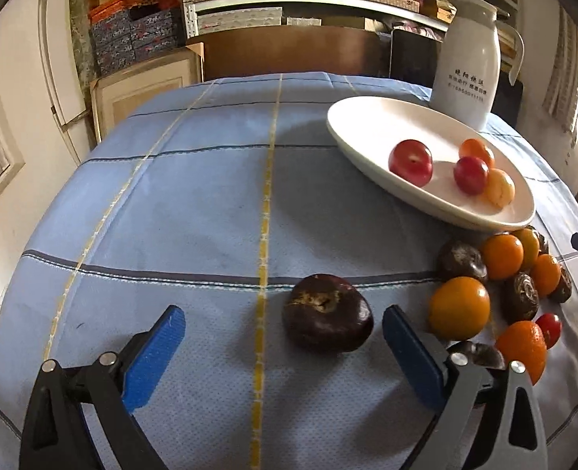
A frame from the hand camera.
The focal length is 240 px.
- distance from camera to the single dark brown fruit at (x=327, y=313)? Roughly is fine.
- 11 centimetres
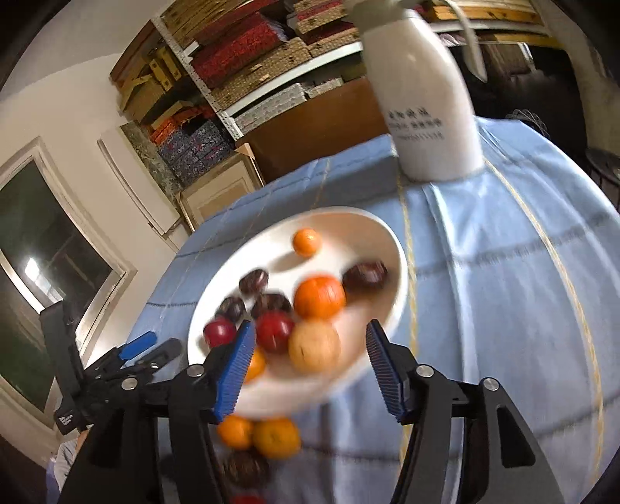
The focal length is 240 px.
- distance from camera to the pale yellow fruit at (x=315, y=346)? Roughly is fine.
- 17 centimetres
